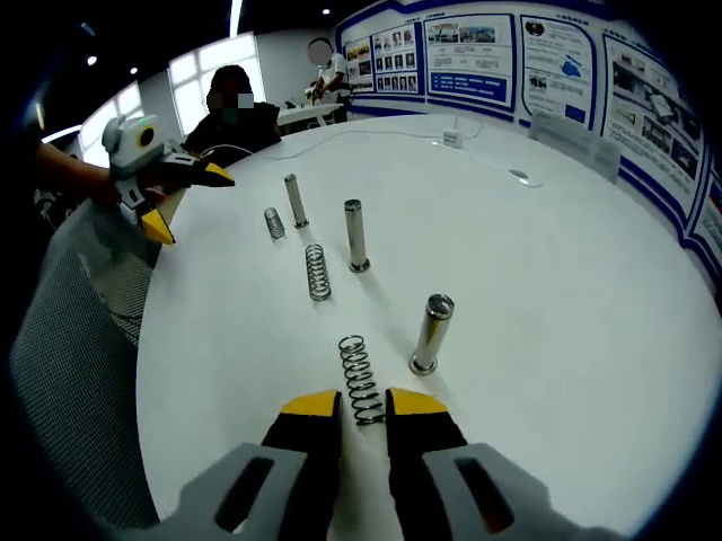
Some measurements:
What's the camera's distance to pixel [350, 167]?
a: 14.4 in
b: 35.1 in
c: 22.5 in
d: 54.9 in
a

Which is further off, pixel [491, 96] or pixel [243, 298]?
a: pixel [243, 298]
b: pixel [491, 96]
b

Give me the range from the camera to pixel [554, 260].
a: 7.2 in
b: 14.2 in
a

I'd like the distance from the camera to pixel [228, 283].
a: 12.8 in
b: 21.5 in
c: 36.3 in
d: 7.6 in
d

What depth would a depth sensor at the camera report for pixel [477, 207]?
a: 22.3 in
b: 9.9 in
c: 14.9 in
b

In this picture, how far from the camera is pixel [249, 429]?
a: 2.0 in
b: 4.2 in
b

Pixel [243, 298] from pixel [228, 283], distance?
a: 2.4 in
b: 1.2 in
b

